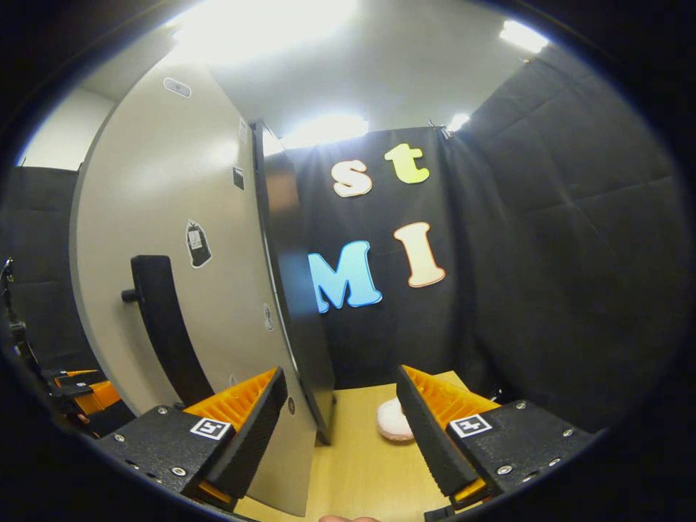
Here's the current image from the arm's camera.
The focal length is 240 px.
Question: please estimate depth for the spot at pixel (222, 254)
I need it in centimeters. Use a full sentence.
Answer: The estimated depth of the spot at pixel (222, 254) from the camera is 24.8 cm.

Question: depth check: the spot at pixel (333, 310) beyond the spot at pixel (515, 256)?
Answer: yes

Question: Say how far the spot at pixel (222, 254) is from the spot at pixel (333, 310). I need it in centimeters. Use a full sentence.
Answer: The Euclidean distance from the spot at pixel (222, 254) to the spot at pixel (333, 310) measures 71.5 cm.

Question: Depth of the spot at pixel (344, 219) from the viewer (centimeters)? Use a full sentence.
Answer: The spot at pixel (344, 219) is at a depth of 101.1 cm.

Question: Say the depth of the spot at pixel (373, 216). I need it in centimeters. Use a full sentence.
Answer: From where the picture was taken, the spot at pixel (373, 216) is about 100.0 cm away.

